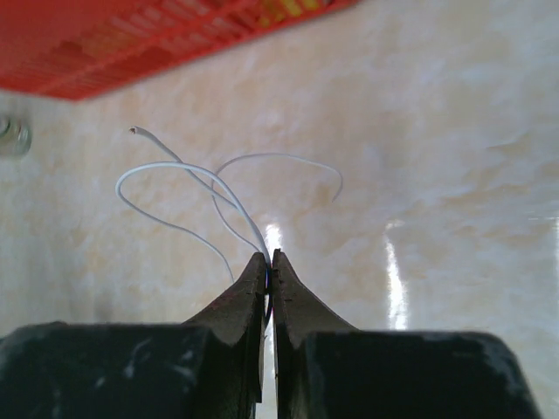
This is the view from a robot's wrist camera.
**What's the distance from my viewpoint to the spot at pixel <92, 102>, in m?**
Approximately 0.441m.

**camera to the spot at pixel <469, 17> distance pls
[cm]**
Close to 23.7cm.

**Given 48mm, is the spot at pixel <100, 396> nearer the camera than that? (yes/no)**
Yes.

